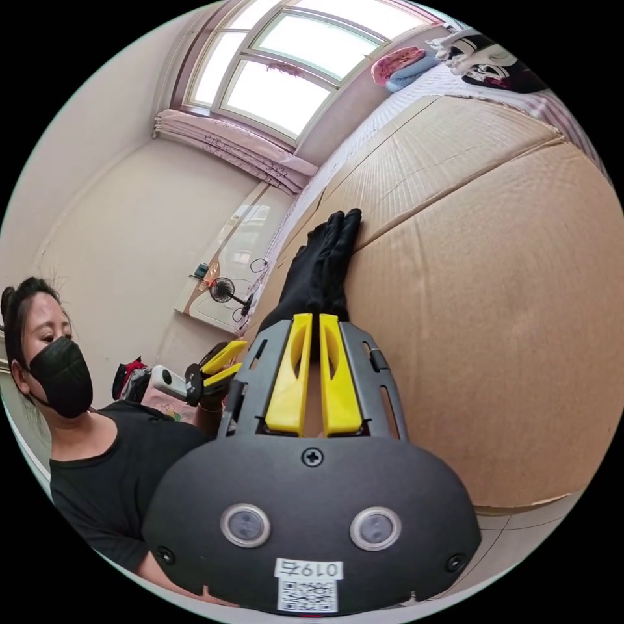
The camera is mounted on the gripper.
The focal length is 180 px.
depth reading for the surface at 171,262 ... 1.87 m
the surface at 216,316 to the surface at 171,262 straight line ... 1.01 m
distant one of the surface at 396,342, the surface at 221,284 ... the surface at 221,284
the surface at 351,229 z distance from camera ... 0.34 m
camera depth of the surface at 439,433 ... 0.11 m
